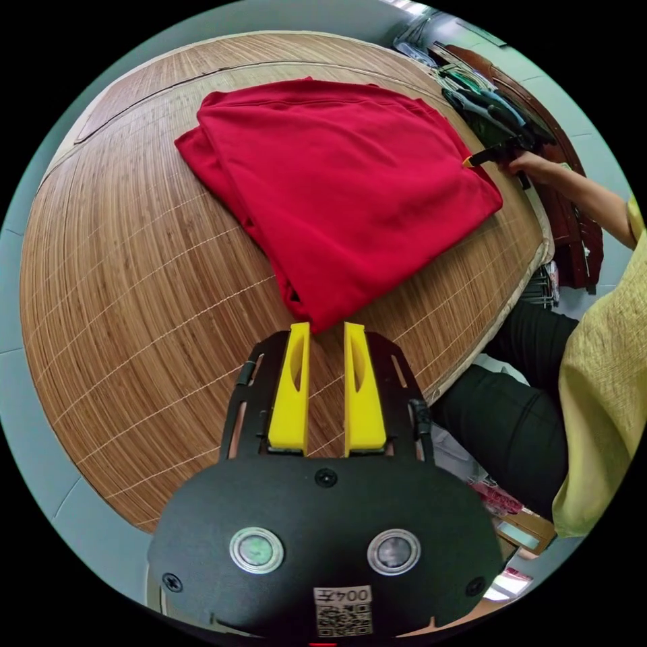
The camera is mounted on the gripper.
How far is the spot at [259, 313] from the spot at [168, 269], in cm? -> 11.0 centimetres.
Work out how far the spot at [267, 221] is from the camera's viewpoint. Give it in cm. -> 15.0 centimetres.
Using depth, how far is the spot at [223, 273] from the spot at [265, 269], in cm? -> 4.3 centimetres.
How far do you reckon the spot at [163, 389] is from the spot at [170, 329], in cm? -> 6.5 centimetres.
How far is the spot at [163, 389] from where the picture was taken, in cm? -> 15.2 centimetres.
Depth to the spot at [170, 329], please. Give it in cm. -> 15.5 centimetres.
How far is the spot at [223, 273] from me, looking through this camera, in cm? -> 17.0 centimetres.
